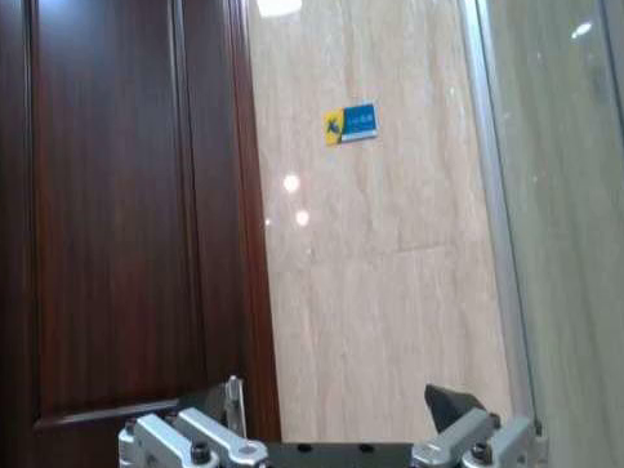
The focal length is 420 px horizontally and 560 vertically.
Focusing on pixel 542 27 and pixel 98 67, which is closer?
pixel 542 27

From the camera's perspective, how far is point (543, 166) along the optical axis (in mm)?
843

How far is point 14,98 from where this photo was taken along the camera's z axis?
1.082m

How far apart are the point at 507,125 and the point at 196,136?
721mm

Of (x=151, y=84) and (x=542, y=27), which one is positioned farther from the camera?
(x=151, y=84)

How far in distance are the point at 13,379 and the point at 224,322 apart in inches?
20.37

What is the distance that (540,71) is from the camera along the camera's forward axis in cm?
80.7

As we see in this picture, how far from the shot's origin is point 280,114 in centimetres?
96.8

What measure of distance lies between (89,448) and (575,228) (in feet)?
3.513

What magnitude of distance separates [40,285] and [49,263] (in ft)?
0.147

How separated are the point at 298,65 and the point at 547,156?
0.544m

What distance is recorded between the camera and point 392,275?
90.9 cm

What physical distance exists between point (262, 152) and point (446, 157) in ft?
1.350

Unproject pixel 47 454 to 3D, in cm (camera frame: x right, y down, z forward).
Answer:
(-61.7, 38.5, 94.7)

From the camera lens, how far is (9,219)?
3.394 ft

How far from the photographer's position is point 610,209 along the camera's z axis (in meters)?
0.605

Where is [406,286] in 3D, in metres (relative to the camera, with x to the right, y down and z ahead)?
(0.203, 0.085, 0.905)

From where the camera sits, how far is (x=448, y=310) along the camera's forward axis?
896mm

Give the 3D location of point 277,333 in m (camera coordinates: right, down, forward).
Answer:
(-0.073, 0.159, 0.894)

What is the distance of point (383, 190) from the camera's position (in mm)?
938
